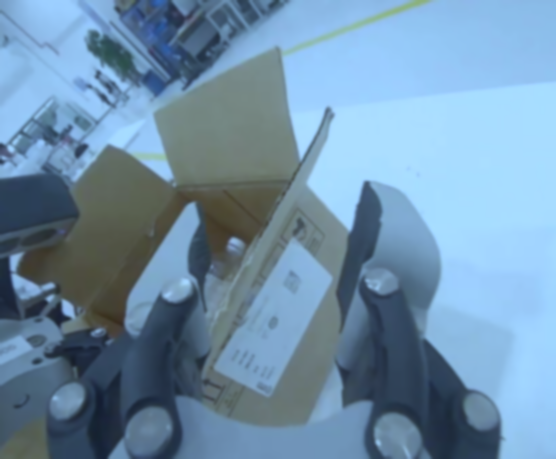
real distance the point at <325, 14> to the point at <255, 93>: 11.4 ft.
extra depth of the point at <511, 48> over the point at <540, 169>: 3.2 ft.
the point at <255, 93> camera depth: 1.0 ft.
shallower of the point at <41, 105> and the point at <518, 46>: The point at <518, 46>.
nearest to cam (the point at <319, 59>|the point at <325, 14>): The point at <319, 59>.
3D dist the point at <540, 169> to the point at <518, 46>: 4.6 ft.
